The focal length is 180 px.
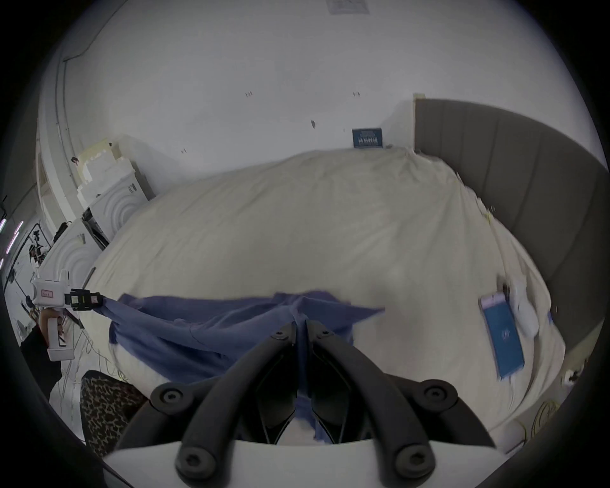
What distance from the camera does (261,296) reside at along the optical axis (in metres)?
0.317

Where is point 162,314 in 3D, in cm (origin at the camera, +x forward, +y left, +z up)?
(28.1, 29.9, -14.6)

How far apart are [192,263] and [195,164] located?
111.2 cm

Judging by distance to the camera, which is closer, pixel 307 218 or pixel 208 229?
pixel 307 218

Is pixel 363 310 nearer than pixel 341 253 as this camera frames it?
Yes

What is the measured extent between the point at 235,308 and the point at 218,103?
4.015 ft

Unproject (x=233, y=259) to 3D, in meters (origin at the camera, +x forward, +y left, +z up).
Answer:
(0.404, 0.171, -0.034)

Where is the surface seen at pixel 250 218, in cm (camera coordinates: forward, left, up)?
(51.7, 16.3, 7.7)

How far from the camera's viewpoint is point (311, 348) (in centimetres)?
7.6

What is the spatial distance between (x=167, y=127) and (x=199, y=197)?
2.747 ft

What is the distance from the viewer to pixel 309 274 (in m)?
0.334

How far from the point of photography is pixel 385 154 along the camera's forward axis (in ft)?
2.369

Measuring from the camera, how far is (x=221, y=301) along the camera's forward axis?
0.321 meters

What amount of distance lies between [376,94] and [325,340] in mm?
1171

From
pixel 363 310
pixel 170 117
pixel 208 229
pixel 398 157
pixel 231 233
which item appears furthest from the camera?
pixel 170 117

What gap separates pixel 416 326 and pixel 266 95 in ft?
4.001

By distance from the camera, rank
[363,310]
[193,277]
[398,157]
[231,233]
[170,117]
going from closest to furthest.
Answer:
1. [363,310]
2. [193,277]
3. [231,233]
4. [398,157]
5. [170,117]

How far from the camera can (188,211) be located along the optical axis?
69.1 cm

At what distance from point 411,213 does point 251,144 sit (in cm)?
105.4

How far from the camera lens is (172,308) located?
0.294 metres

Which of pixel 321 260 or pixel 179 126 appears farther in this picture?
pixel 179 126

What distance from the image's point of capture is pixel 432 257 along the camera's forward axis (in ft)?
0.937

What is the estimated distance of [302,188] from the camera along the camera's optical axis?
0.593 meters
